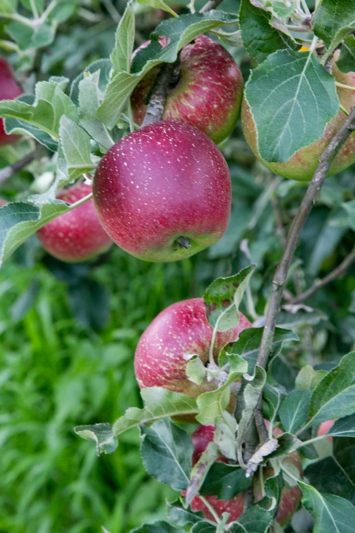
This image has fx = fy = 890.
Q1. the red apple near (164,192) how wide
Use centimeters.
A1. ~7.8 cm

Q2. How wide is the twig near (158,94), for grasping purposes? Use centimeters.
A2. ~0.9 cm

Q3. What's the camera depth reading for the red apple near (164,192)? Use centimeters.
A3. ~48.6 cm

